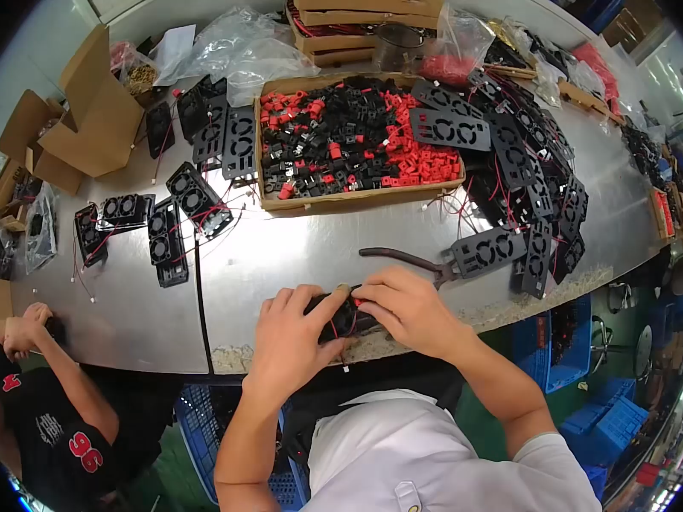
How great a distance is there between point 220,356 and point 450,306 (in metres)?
0.344

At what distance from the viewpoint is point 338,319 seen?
1.010 feet

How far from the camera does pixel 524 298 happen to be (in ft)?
1.204

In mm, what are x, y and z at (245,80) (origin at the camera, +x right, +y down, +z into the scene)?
(-154, -282, 329)

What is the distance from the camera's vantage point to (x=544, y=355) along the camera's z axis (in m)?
0.864

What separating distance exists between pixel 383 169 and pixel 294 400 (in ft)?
1.787

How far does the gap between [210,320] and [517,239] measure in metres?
0.491

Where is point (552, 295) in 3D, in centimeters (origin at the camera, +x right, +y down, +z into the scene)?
(39.5, 7.3, 36.8)

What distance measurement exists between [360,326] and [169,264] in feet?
0.974

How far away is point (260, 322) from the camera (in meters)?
0.288

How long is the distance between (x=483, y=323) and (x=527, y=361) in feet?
3.370

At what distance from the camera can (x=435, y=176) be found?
14.33 inches

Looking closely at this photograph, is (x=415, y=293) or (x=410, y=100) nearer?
(x=415, y=293)

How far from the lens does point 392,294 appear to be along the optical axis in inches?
10.64

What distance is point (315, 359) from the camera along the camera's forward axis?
269 mm

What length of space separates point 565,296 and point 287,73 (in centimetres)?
66.6

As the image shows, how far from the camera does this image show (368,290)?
0.289 m

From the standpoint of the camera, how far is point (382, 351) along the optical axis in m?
0.343

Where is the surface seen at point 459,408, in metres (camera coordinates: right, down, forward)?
(0.246, 0.321, 0.441)
